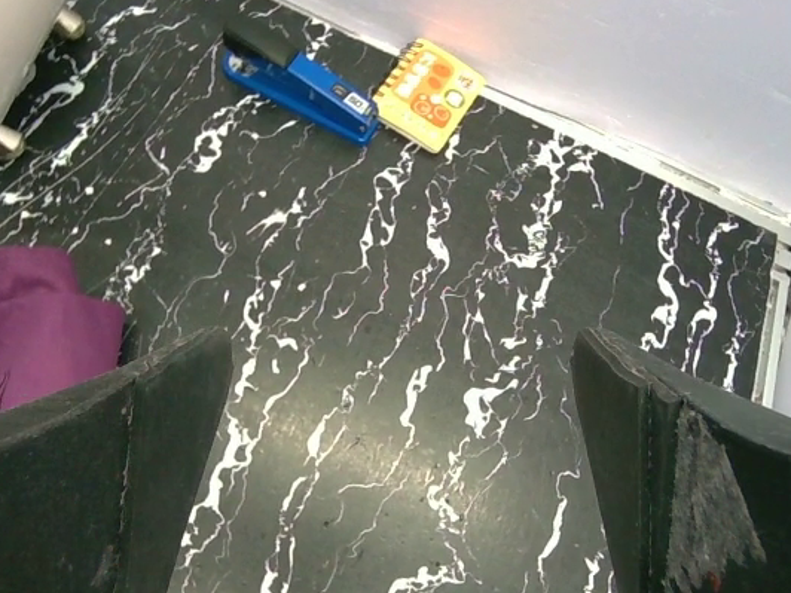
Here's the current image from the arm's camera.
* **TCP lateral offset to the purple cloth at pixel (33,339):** 235mm left
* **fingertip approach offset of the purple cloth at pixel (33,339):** 116mm
